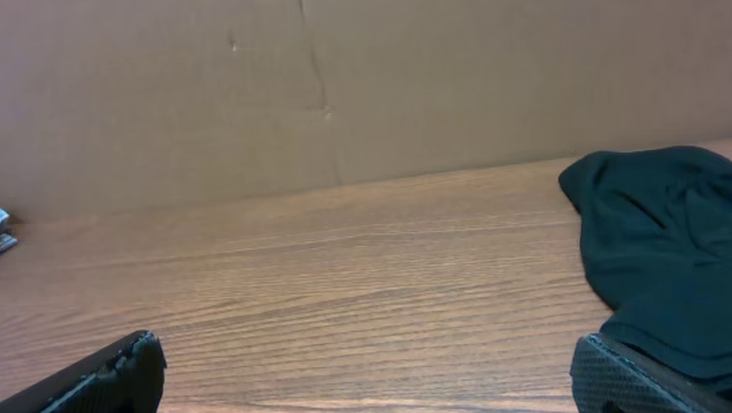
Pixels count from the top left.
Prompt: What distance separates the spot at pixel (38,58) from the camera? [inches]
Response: 23.3 inches

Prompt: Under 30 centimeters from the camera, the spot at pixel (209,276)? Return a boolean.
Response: False

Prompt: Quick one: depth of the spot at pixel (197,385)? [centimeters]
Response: 35.1 centimeters

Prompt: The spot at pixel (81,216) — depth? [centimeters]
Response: 73.4 centimeters

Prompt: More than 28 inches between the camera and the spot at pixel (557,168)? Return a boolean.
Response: False

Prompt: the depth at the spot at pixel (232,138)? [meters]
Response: 0.630 meters

